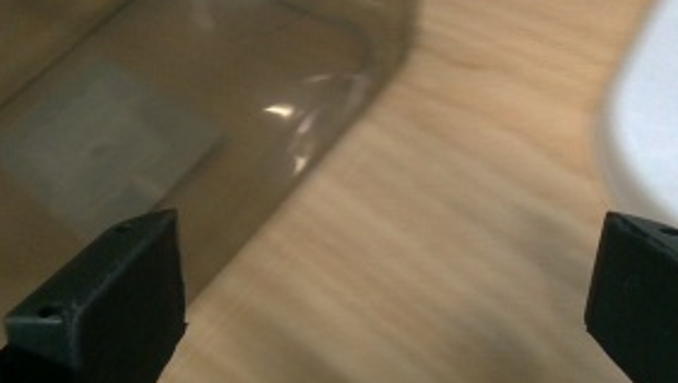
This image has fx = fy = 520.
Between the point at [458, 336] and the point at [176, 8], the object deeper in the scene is the point at [176, 8].
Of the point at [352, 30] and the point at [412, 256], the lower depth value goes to the point at [412, 256].
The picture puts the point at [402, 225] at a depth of fourteen centimetres.
